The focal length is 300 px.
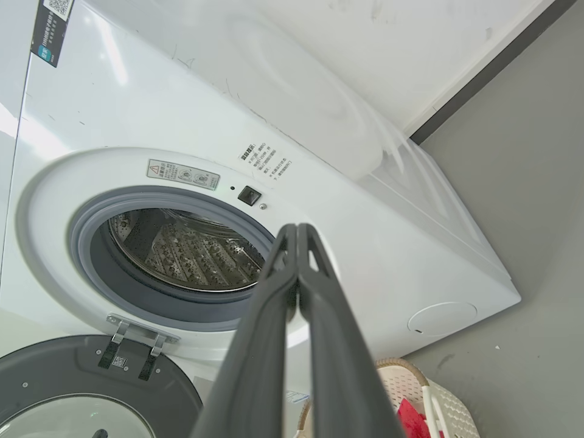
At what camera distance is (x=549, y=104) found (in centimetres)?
61.9

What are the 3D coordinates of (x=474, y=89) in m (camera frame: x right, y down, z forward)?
(0.505, -0.358, 0.815)

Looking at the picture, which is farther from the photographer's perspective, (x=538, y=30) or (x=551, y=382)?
(x=538, y=30)

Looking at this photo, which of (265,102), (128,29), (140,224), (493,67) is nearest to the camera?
(128,29)

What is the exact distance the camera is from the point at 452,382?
532 mm

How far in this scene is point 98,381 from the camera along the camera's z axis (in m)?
0.527

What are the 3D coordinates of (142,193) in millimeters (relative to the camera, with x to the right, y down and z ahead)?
(-186, -32, 373)

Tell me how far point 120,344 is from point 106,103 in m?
0.464

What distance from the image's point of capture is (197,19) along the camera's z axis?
0.351 metres

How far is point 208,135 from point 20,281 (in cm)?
44.3

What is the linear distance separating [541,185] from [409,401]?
1.550ft

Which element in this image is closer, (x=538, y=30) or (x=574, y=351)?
(x=574, y=351)

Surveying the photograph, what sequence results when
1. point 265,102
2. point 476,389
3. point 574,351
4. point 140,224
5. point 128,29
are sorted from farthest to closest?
point 140,224 > point 476,389 > point 574,351 > point 265,102 > point 128,29

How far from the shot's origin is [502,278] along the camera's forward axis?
18.59 inches

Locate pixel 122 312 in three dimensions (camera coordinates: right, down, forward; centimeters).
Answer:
(-31.8, 17.5, 56.3)

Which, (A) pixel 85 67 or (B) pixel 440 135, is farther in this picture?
(B) pixel 440 135

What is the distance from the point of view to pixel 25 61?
0.861 feet

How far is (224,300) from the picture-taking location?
0.637 m

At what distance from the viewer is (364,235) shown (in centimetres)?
38.3

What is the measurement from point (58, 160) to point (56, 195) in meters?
0.074

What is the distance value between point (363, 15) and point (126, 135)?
0.681 metres

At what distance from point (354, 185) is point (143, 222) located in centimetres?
52.5

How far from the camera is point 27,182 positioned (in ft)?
1.149
